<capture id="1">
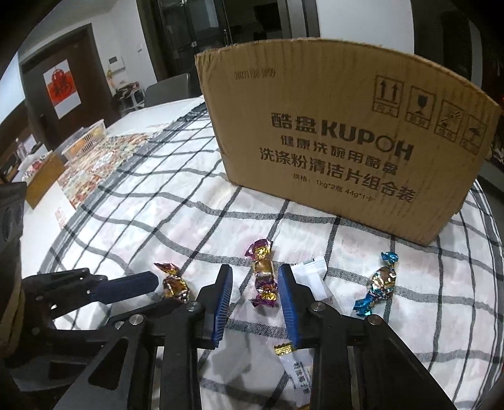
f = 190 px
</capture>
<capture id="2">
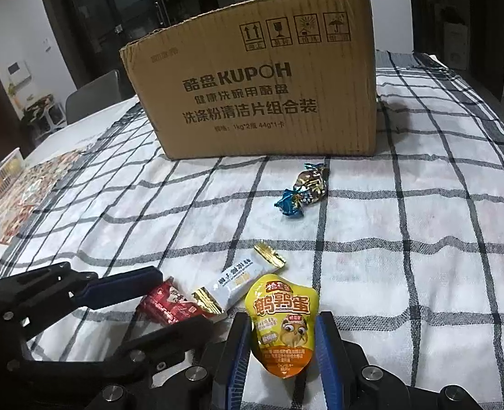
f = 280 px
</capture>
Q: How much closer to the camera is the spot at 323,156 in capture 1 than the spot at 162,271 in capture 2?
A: 0.07 metres
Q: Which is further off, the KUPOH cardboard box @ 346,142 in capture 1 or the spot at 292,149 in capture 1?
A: the spot at 292,149 in capture 1
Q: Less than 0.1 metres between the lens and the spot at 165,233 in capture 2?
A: no
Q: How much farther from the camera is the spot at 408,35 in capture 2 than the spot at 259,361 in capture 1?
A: 0.90 metres
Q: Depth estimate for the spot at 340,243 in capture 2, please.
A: roughly 0.18 metres
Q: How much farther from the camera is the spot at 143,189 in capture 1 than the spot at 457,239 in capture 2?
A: 0.11 metres
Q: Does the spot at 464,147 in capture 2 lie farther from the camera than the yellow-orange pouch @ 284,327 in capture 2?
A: yes
